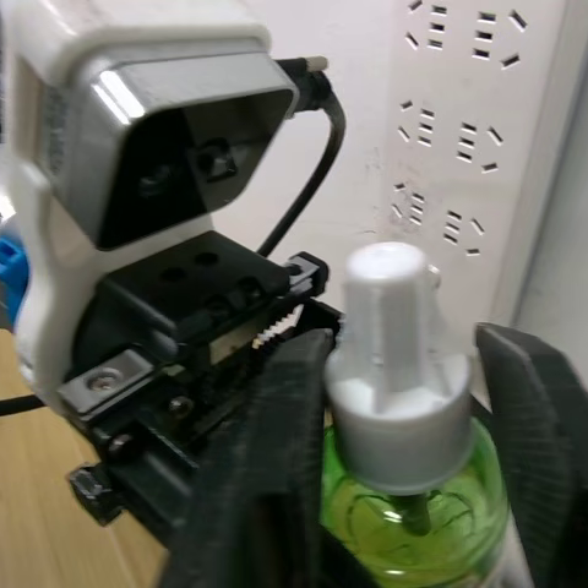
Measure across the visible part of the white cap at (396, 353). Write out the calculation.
Actual size ≈ 4.6 cm
Edge pixels: (393, 242), (402, 493)
Apparent size = √((402 - 393)² + (493 - 242)²) = 251 px
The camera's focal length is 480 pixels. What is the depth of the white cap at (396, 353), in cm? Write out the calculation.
Depth = focal length × actual size / apparent size = 480 × 4.6 / 251 = 8.8 cm
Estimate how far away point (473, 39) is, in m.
0.222
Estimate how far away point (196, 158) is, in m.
0.097
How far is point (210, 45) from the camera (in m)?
0.091
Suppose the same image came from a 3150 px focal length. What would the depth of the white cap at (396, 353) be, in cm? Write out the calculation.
Depth = focal length × actual size / apparent size = 3150 × 4.6 / 251 = 57.7 cm
